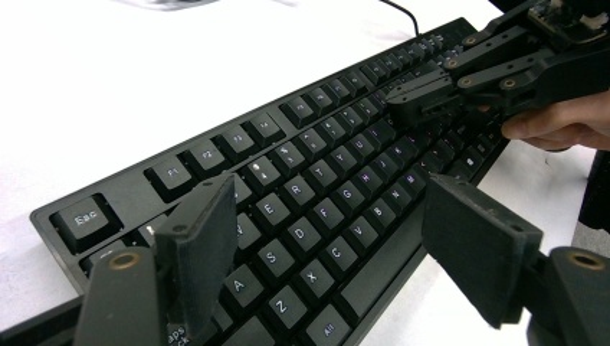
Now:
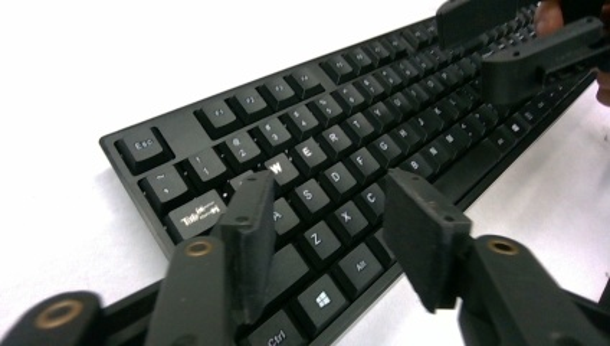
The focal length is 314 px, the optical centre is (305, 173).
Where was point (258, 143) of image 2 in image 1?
hidden
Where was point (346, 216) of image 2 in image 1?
[311, 277]
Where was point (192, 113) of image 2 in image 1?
[141, 173]
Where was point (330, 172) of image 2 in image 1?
[293, 229]
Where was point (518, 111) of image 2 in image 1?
[472, 144]
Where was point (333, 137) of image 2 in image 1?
[295, 189]
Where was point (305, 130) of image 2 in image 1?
[267, 184]
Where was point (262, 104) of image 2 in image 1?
[220, 158]
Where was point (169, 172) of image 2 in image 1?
[116, 247]
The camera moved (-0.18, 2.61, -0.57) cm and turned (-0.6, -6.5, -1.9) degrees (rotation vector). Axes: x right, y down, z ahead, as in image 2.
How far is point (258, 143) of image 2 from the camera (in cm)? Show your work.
In image 1: hidden, so can't triangulate
Depth by eye: about 15.9 cm
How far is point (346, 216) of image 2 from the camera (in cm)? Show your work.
In image 1: (311, 277)
Lens distortion: small
With the camera's turn undone = (311, 277) rotated by (0.6, 6.5, 1.9) degrees = (343, 275)
Parallax in y = 275 - 216 = 59 px
Pixels from centre = 275 - 173 = 102 px
Depth = (focal length * move down - pixels from centre * move ahead) / parallax = (314 * 2.61 - 102 * (-0.57)) / 59 = (819.54 - (-58.14)) / 59 = 877.68 / 59 = 14.9 cm
